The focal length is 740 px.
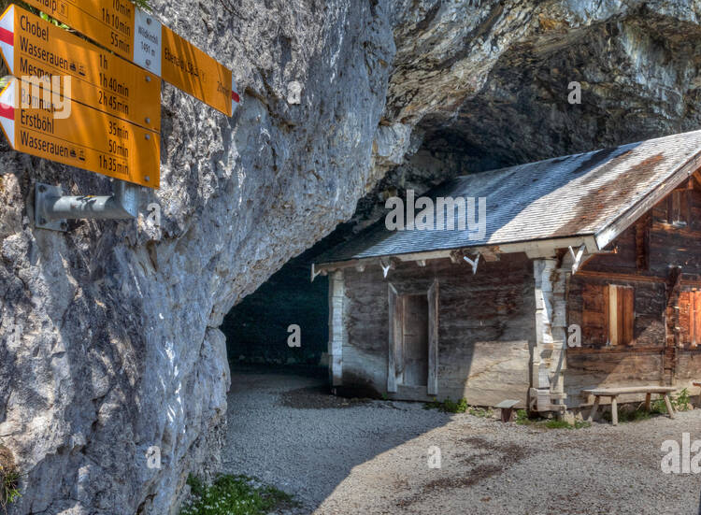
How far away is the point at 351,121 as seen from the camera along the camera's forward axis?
10917 millimetres

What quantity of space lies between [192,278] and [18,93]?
340 cm

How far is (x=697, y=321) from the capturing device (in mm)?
15708

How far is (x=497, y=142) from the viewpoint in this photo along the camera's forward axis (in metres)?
21.2

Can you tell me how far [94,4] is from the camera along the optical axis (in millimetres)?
4361

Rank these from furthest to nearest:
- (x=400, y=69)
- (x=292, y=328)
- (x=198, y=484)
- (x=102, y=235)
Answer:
(x=292, y=328), (x=400, y=69), (x=198, y=484), (x=102, y=235)

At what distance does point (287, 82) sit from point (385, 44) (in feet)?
12.0

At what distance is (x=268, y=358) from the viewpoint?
26.0m

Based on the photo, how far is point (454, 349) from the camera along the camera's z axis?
48.7ft

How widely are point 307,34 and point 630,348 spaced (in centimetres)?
929

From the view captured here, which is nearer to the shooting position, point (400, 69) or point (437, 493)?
point (437, 493)

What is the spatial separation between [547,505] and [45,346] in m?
5.74

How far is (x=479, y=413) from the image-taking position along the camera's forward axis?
45.5ft

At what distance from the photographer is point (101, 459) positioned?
519 cm

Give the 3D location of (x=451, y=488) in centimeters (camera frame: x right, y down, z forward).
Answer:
(124, 280, 889)

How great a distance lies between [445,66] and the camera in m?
14.7

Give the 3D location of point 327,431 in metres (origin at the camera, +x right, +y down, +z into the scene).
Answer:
(-0.35, 2.85, 12.26)

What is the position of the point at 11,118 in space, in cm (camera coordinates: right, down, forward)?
(-164, -68, 383)

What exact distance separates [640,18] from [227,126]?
45.1ft

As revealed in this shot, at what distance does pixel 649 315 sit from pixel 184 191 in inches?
445

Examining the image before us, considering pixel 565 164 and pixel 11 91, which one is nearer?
pixel 11 91

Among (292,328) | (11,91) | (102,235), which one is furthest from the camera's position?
(292,328)
